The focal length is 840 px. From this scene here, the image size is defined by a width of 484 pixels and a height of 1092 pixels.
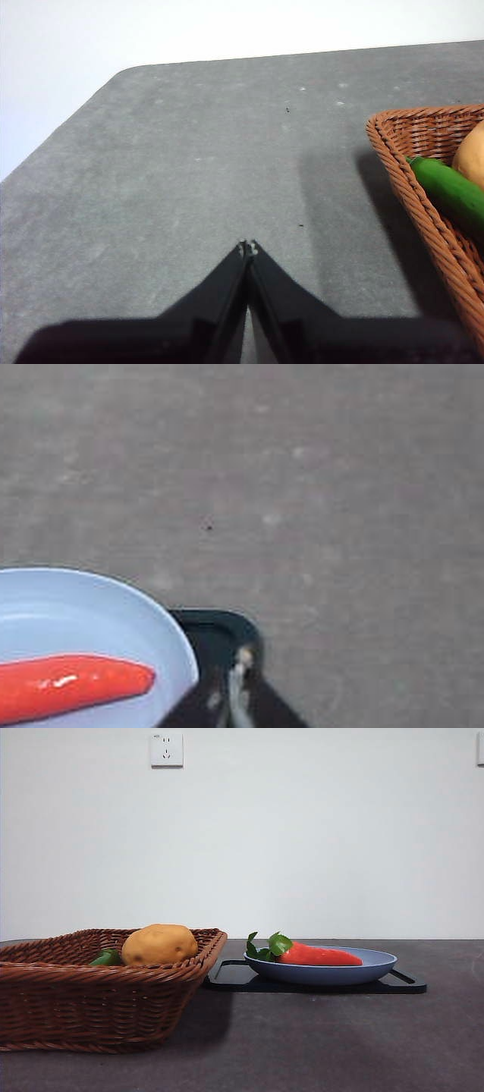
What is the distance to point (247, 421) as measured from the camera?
64.6 centimetres

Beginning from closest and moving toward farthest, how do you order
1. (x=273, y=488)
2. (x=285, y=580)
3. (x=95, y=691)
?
(x=95, y=691)
(x=285, y=580)
(x=273, y=488)

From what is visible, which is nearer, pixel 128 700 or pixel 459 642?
pixel 128 700

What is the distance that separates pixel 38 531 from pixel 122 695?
170 mm

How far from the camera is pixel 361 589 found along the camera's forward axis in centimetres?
48.4

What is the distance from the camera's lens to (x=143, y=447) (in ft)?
2.032

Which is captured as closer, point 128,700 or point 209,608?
point 128,700

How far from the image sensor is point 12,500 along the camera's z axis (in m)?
0.569

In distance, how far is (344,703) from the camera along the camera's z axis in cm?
41.7

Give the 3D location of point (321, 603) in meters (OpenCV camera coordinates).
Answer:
(0.045, 0.032, 0.476)

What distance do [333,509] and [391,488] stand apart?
47 mm

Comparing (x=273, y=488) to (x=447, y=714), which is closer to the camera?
(x=447, y=714)

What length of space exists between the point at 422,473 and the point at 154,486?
0.604 ft

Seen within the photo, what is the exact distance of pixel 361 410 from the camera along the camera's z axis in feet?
2.148

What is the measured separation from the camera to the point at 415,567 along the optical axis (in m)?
0.499

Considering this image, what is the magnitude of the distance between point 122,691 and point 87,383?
1.217 feet

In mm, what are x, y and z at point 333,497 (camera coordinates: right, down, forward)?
(60, -32, 560)

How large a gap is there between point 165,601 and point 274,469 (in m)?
0.152

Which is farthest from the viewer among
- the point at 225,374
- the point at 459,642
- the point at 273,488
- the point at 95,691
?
the point at 225,374

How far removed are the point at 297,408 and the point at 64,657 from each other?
0.332m

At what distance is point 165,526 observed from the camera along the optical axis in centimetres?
54.0

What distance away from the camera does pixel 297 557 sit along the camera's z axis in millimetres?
509

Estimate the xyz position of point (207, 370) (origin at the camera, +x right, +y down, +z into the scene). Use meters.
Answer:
(-0.030, -0.150, 0.719)
